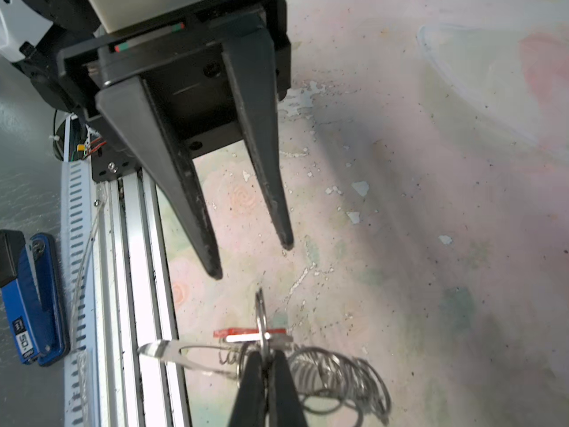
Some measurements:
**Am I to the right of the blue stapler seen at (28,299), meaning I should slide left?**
Yes.

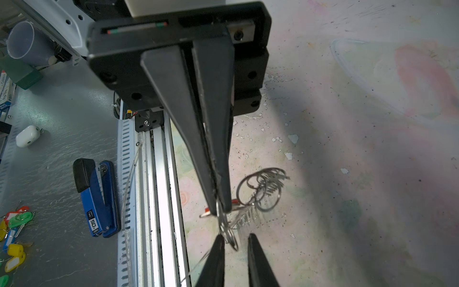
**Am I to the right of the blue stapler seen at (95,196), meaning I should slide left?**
Yes.

